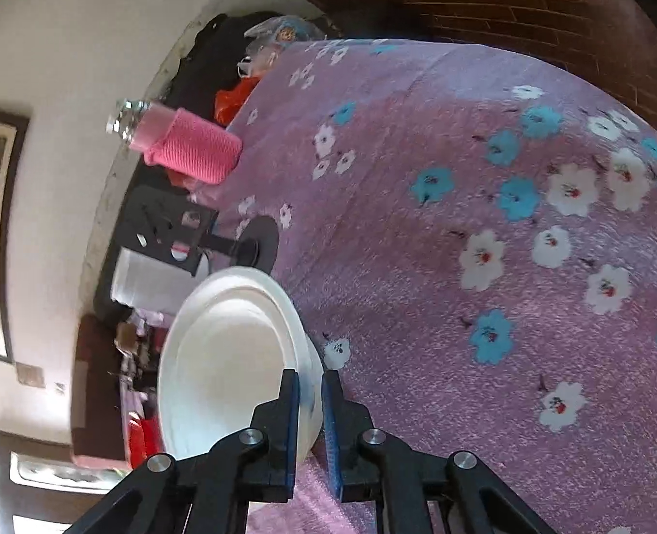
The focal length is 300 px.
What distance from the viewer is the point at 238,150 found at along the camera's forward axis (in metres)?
0.369

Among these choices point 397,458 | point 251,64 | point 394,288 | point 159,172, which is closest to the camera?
point 397,458

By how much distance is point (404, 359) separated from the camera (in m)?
0.142

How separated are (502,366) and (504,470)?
0.048 metres

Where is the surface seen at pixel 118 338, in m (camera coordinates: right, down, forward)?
(-0.249, 0.080, 0.282)

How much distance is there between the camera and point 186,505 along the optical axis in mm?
52

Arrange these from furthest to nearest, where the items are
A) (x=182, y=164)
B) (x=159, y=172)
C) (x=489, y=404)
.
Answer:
1. (x=159, y=172)
2. (x=182, y=164)
3. (x=489, y=404)

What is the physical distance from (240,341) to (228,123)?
2.751 ft

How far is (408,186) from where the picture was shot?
0.163 m

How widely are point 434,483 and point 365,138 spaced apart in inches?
7.89

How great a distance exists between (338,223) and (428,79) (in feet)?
0.396

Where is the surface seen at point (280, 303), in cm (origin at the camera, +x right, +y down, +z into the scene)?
(-2.4, 1.8, 14.7)

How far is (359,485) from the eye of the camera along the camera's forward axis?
62 millimetres

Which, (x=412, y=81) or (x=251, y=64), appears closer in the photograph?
(x=412, y=81)

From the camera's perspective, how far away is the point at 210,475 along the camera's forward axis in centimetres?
5.5

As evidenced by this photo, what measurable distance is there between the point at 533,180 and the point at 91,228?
1.858m

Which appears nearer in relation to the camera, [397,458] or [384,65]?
[397,458]

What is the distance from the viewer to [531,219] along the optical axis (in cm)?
10.9

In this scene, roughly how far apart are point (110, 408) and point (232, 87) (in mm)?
1681

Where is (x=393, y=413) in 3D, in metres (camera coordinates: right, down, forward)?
(0.034, 0.073, 0.136)

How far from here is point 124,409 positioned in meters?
0.572

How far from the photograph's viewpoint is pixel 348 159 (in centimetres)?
20.5
